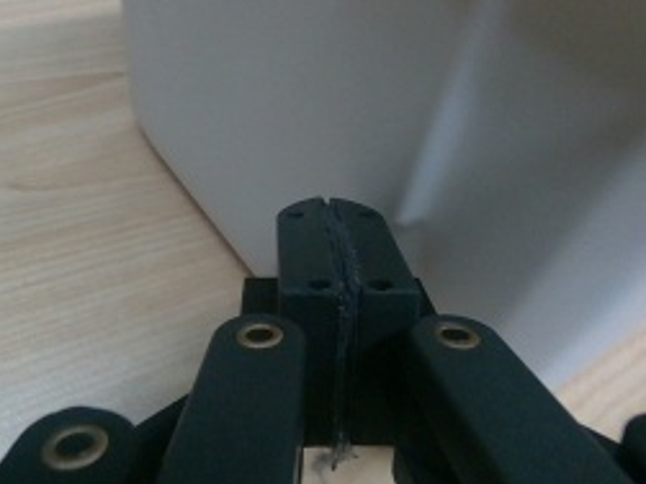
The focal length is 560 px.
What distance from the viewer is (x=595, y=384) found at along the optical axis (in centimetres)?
16.6

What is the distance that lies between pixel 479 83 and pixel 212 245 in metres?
0.114

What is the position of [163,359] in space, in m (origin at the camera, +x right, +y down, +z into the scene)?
(-0.042, 0.031, 0.144)

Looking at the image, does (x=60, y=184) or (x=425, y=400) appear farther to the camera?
(x=60, y=184)

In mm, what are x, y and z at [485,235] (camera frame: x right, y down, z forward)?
(25, -1, 89)

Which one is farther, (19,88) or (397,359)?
(19,88)

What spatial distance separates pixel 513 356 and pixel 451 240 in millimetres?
26

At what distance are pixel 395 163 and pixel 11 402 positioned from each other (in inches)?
4.20

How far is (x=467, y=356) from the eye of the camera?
0.236ft

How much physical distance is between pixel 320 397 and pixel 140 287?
0.091 m

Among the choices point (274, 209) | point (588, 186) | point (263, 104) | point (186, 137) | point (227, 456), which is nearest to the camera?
point (227, 456)

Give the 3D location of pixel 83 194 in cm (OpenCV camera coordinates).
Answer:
(-7.9, -1.6, 17.7)

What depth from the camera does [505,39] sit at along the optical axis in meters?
0.071

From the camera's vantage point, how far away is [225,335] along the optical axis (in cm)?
7.4

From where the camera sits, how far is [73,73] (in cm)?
21.9

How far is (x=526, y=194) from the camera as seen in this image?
8.1 cm

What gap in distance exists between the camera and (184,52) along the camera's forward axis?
0.482ft

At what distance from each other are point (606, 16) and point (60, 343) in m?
0.137

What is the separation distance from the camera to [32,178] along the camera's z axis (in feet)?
0.580

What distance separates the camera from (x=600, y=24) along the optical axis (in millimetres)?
64

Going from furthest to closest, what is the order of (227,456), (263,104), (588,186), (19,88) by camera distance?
1. (19,88)
2. (263,104)
3. (588,186)
4. (227,456)

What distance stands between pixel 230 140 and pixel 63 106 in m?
0.099

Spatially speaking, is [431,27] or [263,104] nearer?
[431,27]
